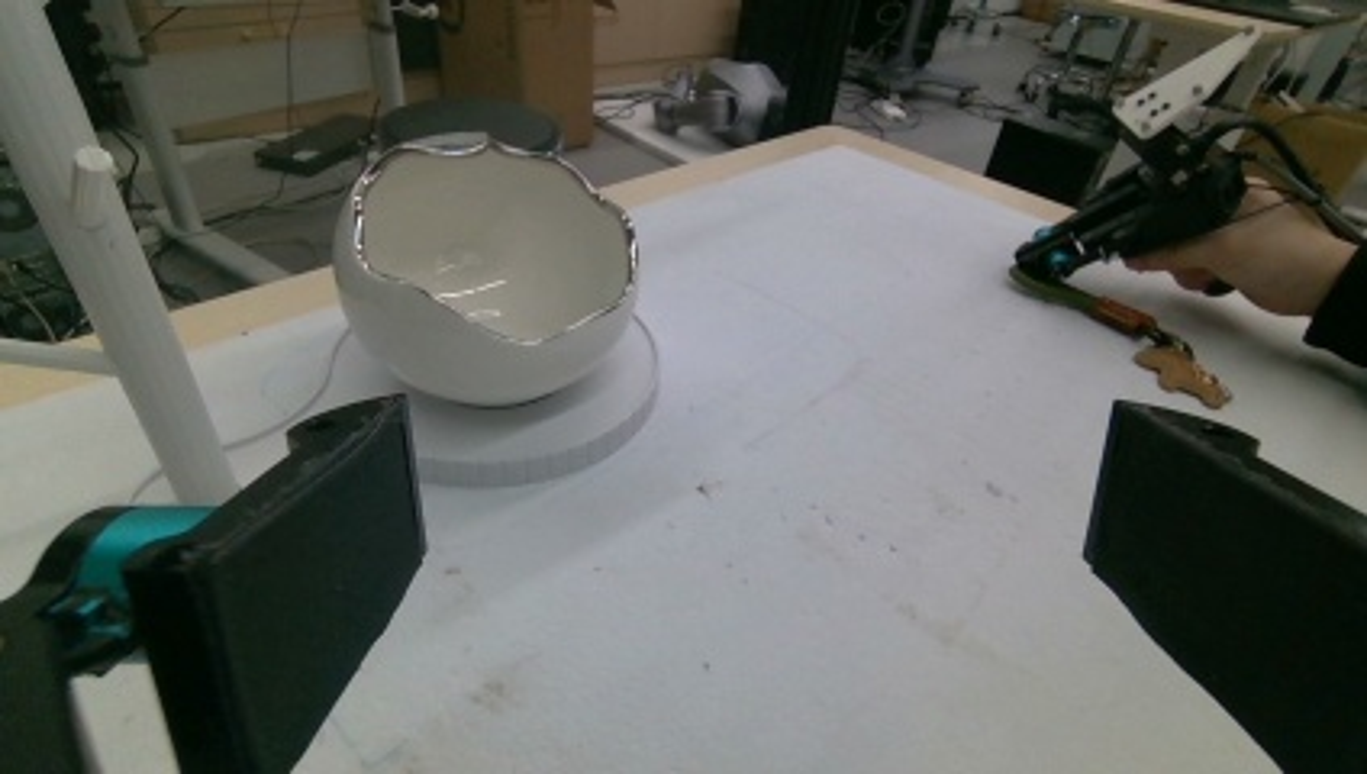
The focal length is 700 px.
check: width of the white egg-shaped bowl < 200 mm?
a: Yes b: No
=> a: Yes
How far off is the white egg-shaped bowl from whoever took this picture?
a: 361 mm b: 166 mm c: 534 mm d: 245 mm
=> a: 361 mm
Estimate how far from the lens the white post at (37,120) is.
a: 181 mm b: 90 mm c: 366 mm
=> a: 181 mm
